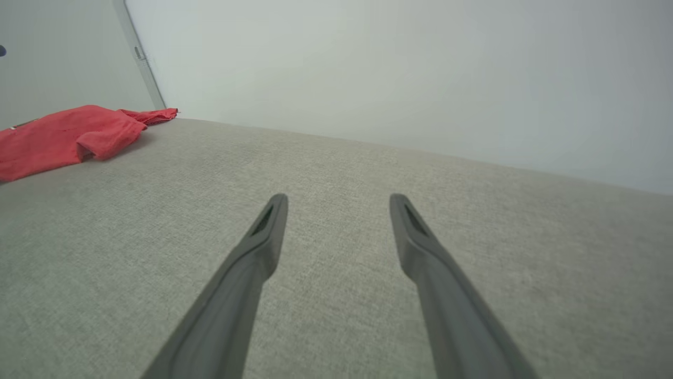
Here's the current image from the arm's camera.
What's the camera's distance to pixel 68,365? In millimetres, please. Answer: 115 mm
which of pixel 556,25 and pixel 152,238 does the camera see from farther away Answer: pixel 556,25
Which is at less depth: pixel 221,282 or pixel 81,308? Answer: pixel 221,282
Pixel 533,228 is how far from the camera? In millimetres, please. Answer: 176 mm
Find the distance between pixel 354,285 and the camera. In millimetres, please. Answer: 144 mm
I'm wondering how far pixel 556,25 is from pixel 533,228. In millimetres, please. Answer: 325 mm
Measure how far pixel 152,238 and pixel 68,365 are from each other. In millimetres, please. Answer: 86 mm
